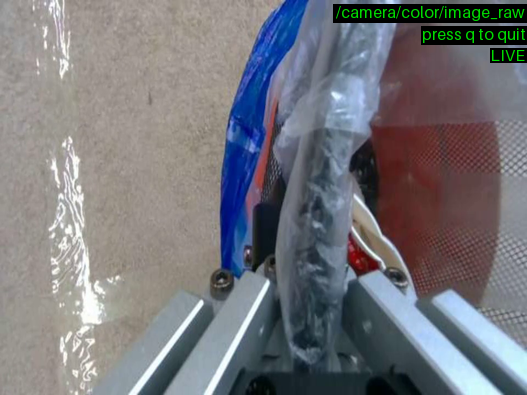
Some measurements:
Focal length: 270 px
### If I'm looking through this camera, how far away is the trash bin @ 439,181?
22.1cm

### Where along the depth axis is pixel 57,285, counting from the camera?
34.3cm

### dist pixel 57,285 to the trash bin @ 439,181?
44.1cm

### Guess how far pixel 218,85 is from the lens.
44.3cm

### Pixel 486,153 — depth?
19.0cm

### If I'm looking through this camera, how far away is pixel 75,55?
38.0cm

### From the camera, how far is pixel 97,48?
39.1cm

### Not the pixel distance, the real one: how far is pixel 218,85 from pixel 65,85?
21.6cm

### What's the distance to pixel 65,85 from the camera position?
37.2cm

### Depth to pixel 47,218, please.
34.7cm

